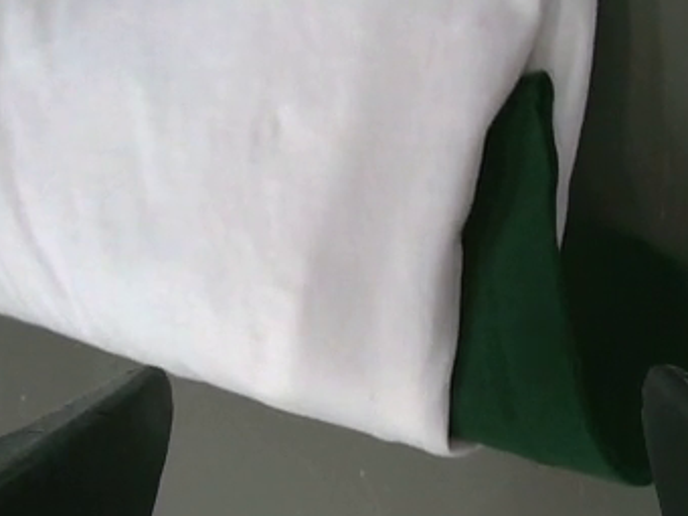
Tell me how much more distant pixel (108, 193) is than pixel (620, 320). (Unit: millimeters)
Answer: 79
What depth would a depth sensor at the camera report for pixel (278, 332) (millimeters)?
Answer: 240
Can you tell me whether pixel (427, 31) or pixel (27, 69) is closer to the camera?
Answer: pixel (427, 31)
